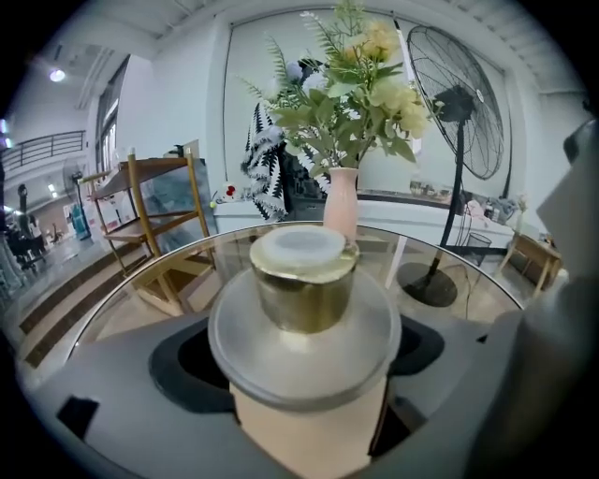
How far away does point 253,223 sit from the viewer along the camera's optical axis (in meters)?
1.169

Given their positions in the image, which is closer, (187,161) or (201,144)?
(187,161)

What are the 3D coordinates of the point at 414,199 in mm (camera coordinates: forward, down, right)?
(1096, -367, 1055)

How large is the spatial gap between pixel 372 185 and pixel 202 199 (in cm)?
143.6

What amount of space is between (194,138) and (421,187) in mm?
2081

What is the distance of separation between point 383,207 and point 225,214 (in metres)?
1.323

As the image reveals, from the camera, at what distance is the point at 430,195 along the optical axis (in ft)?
3.394

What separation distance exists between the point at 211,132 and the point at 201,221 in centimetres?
103.3

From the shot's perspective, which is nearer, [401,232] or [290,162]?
[290,162]

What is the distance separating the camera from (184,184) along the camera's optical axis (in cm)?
81.0

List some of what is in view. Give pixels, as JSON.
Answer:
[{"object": "standing fan", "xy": [460, 121]}, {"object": "wooden shelf", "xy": [159, 219]}, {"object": "gold knob", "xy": [305, 281]}]

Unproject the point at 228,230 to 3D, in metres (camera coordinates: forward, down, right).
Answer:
(1.238, -0.076, -0.685)

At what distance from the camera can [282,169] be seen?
22.00 inches

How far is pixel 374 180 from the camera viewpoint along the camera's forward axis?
108.1cm

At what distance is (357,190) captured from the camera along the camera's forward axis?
116.5 cm

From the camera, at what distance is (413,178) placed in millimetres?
1004

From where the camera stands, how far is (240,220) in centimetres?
117.8

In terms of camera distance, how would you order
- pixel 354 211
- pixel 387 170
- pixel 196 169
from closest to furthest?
pixel 354 211
pixel 196 169
pixel 387 170
